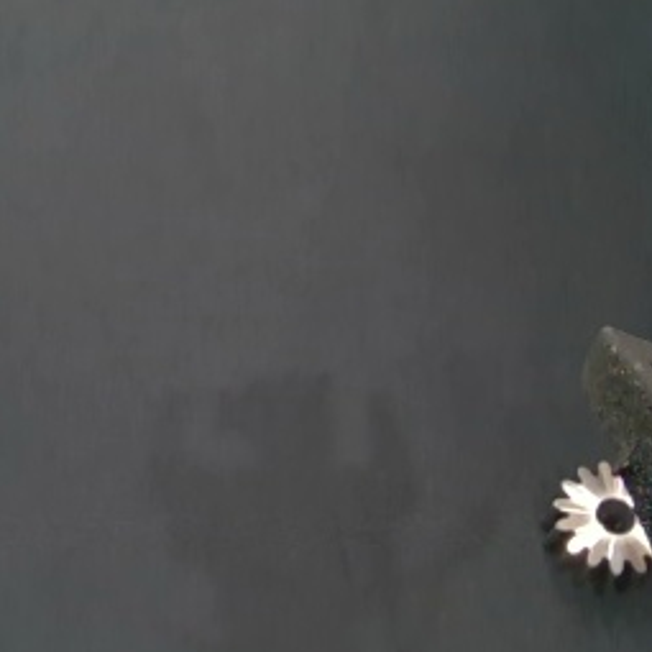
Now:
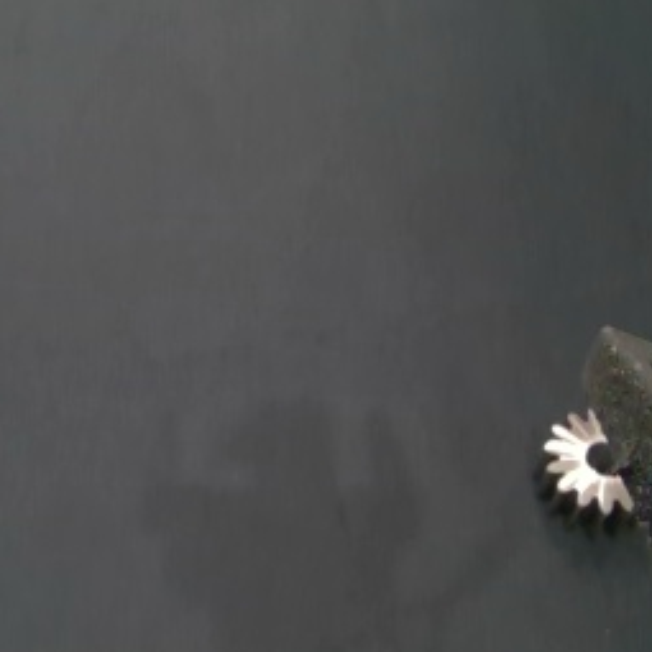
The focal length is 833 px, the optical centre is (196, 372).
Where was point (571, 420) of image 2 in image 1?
[581, 474]
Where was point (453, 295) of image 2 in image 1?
[461, 333]
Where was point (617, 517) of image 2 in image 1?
[628, 577]
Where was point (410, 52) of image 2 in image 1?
[418, 71]
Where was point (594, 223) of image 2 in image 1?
[606, 258]
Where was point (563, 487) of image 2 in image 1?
[573, 546]
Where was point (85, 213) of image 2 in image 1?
[83, 239]
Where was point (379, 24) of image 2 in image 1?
[386, 40]
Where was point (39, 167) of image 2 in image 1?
[36, 189]
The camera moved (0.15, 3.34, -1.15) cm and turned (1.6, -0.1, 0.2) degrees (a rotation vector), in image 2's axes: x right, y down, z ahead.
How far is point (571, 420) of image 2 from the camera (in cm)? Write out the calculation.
Match in image 1: (581, 474)
Lens distortion: small
Corrected for the turn = (581, 474) rotated by (-1.6, 0.1, -0.2) degrees = (585, 496)
Shift in y = 496 - 420 = 76 px
Pixels from centre = 496 - 372 = 124 px
Depth = (focal length × move down - pixels from centre × move ahead) / shift = (833 × 3.34 - 124 × (-1.15)) / 76 = (2782.22 - (-142.6)) / 76 = 2924.82 / 76 = 38.5 cm
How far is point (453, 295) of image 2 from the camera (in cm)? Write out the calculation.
Match in image 1: (461, 333)
Lens distortion: small
Corrected for the turn = (461, 333) rotated by (-1.6, 0.1, -0.2) degrees = (462, 355)
Shift in y = 355 - 295 = 60 px
Pixels from centre = 355 - 372 = -17 px
Depth = (focal length × move down - pixels from centre × move ahead) / shift = (833 × 3.34 - (-17) × (-1.15)) / 60 = (2782.22 - 19.55) / 60 = 2762.67 / 60 = 46.0 cm
